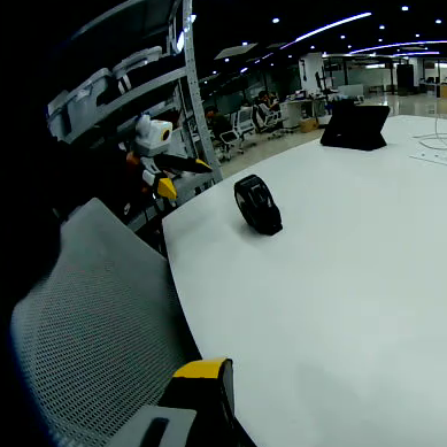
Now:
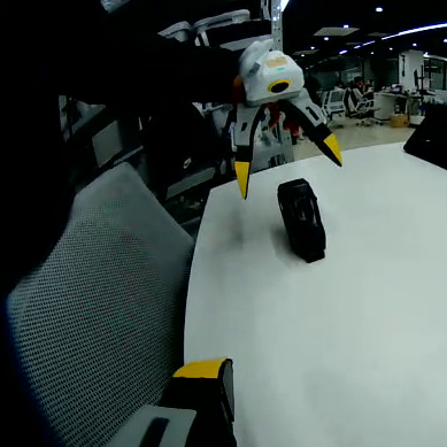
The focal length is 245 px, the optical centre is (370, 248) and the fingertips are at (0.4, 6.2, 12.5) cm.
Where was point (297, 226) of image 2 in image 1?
[256, 210]
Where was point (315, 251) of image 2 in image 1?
[275, 224]
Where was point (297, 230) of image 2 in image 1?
[256, 213]
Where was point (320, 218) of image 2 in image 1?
[272, 201]
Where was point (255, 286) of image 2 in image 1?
[231, 273]
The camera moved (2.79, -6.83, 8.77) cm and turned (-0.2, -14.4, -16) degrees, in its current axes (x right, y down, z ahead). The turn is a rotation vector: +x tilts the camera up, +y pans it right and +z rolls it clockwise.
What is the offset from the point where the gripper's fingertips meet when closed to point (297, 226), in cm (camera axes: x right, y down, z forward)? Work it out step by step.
Same point in image 1: (256, 210)
Lens distortion: too large to triangulate
Depth by eye: about 28.4 cm
Right of the camera: about -8.8 cm
Down from the camera: about -2.6 cm
From the fingertips = (right, down, depth) - fingertips = (-8.8, -2.6, 28.4) - (0.4, 6.2, 12.5) = (-9.2, -8.8, 15.9) cm
Would closing now pinch that exact spot? no
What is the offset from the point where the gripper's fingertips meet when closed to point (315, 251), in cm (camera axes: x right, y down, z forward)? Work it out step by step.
Same point in image 1: (275, 224)
Lens distortion: too large to triangulate
Depth by eye: about 30.1 cm
Right of the camera = (x - centre x) * depth / focal length = (315 - 370) * 30.1 / 245 = -6.8 cm
Down from the camera = (y - centre y) * depth / focal length = (251 - 248) * 30.1 / 245 = 0.4 cm
From the fingertips = (right, down, depth) - fingertips = (-6.8, 0.4, 30.1) - (0.4, 6.2, 12.5) = (-7.2, -5.8, 17.6) cm
Would closing now pinch that exact spot? no
